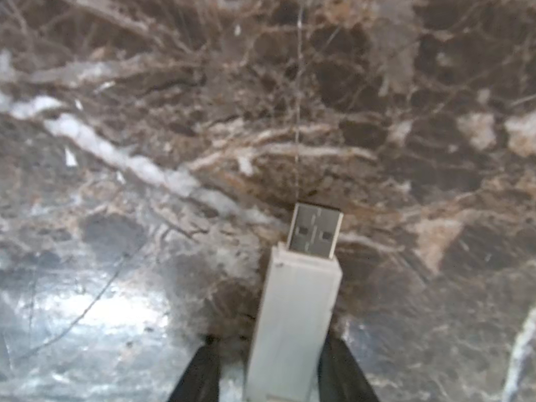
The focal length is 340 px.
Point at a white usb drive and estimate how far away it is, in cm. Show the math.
Pixel: (305, 269)
Edge pixels: (261, 298), (331, 314)
Span in pixels = sqrt((331 - 261)^2 + (314 - 298)^2) = 72 px
Physical span: about 1.8 cm
Distance from the camera = focal length * physical span / span in pixels = 340 * 1.8 / 72 = 8.5 cm
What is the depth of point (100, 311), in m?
0.094
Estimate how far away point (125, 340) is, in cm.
9.5
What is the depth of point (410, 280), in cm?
9.5
